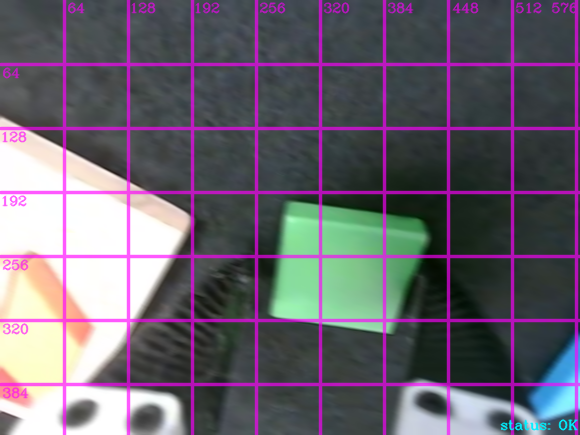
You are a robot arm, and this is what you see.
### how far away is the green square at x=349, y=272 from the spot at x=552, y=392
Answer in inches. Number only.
3.2

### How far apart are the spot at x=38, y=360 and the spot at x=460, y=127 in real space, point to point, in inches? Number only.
5.9

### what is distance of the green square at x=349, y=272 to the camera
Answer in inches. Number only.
4.2

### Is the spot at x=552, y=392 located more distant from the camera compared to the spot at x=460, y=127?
yes

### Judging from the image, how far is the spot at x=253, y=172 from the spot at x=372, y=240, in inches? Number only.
1.3

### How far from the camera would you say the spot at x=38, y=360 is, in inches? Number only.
5.5

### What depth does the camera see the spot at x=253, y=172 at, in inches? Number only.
4.0

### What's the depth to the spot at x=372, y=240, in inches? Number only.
4.0

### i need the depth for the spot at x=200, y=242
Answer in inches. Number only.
4.6

